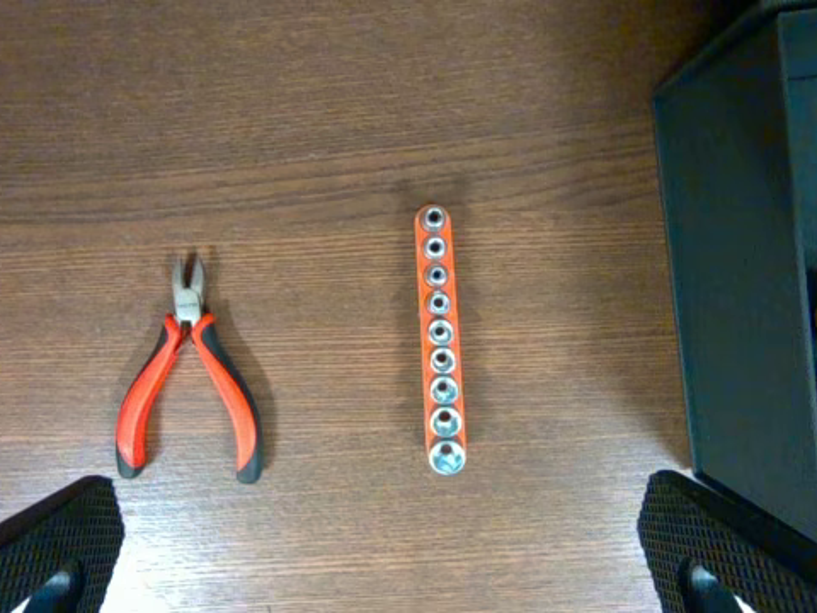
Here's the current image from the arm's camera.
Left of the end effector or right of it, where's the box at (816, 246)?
right
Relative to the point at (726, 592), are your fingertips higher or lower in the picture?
higher
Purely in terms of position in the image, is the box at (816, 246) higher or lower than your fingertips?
higher
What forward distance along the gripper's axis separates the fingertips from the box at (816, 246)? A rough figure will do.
~17 centimetres
